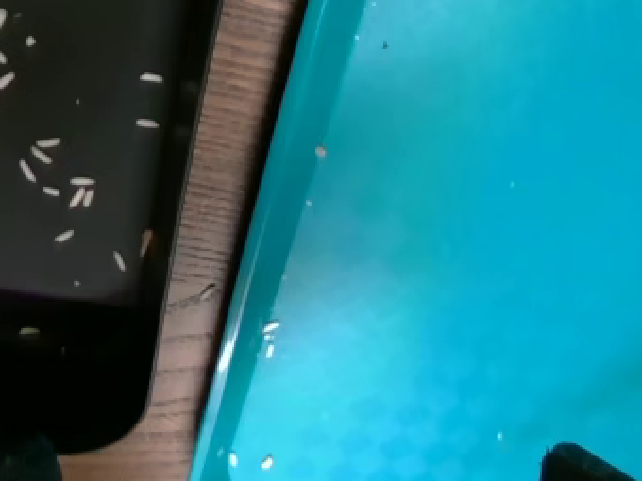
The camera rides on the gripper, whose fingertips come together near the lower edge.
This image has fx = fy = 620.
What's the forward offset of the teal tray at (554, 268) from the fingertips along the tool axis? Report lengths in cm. About 12.1 cm, forward only.
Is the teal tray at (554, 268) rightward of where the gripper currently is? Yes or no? Yes.
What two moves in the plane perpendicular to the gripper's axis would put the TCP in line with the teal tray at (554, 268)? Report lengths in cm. Move the gripper 9.0 cm to the right and 2.9 cm down.
